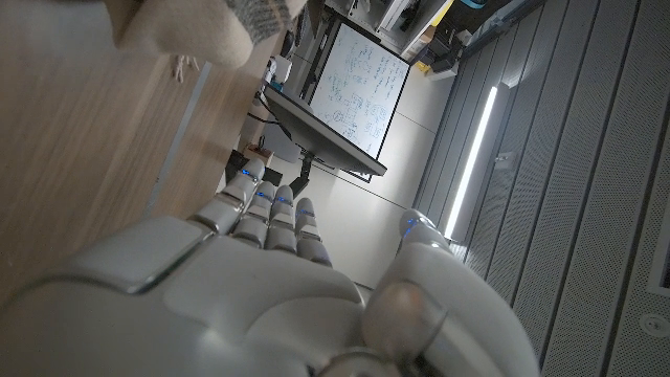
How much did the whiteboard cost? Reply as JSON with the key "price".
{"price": "can't tell from the photo"}
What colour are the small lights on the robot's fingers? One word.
Blue
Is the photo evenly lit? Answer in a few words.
No, it's dim with bright spots.
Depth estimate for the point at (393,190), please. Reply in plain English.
8.1 feet, roughly.
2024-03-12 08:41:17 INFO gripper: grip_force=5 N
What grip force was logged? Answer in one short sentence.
The logged grip force was 5 N.
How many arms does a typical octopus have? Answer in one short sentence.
A typical octopus has eight arms.
